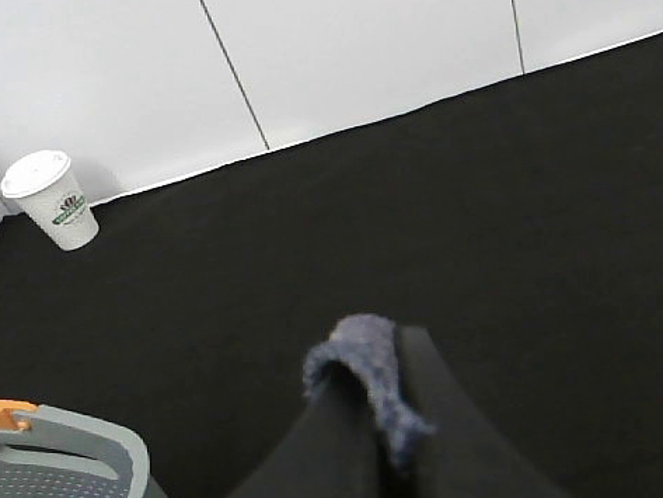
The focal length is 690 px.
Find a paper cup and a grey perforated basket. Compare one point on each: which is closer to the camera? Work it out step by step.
Paper cup: at (42, 184), depth ≈ 89.9 cm
Grey perforated basket: at (52, 466), depth ≈ 51.2 cm
Comparison: 51.2 < 89.9
Closer to the camera: grey perforated basket
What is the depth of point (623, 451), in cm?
54.2
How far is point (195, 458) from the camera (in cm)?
64.1
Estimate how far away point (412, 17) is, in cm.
96.7
